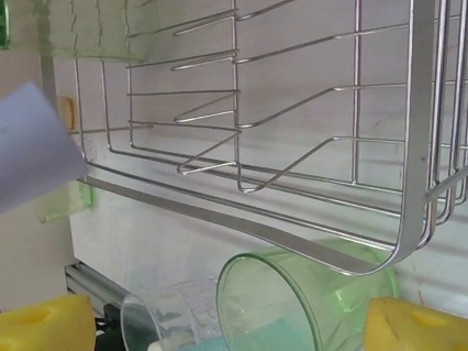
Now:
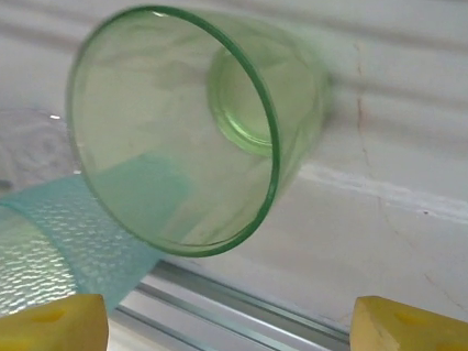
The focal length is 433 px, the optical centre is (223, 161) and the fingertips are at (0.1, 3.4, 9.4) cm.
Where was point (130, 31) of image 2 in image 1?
[246, 262]
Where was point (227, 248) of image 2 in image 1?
out of view
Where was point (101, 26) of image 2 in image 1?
[229, 261]
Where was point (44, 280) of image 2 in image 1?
out of view
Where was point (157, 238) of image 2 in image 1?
out of view
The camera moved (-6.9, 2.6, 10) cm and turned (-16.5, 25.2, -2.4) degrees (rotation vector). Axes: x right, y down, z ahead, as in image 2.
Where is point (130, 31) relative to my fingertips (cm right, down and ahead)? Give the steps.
In image 1: (246, 262)
Lens distortion: small
With the camera's turn undone = (246, 262) rotated by (16.5, -25.2, 2.4) degrees = (45, 133)
Parallax in y = 133 - 31 = 102 px
Pixels from centre = 133 - 161 = -28 px
Depth = (focal length × move down - pixels from centre × move ahead) / parallax = (433 × 2.6 - (-28) × 10) / 102 = (1125.8 - (-280)) / 102 = 1405.8 / 102 = 13.8 cm
Right of the camera = (x - centre x) × depth / focal length = (130 - 223) × 13.8 / 433 = -3.0 cm
Down from the camera = (y - centre y) × depth / focal length = (31 - 161) × 13.8 / 433 = -4.1 cm
From the fingertips = (right, down, depth) - fingertips = (-3.0, -4.1, 13.8) - (0.1, 3.4, 9.4) = (-3.1, -7.5, 4.4) cm
Would the fingertips close on that exact spot? no
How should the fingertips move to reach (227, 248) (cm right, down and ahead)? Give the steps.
In image 1: out of view, so can't triangulate
Depth by eye ≈ 14.0 cm
Right of the camera = (x - centre x) × depth / focal length = (227 - 223) × 14.0 / 433 = 0.1 cm
Down from the camera = (y - centre y) × depth / focal length = (248 - 161) × 14.0 / 433 = 2.8 cm
From the fingertips = (right, down, depth) - fingertips = (0.1, 2.8, 14.0) - (0.1, 3.4, 9.4) = (0.0, -0.6, 4.6) cm
Would the fingertips close on that exact spot? no
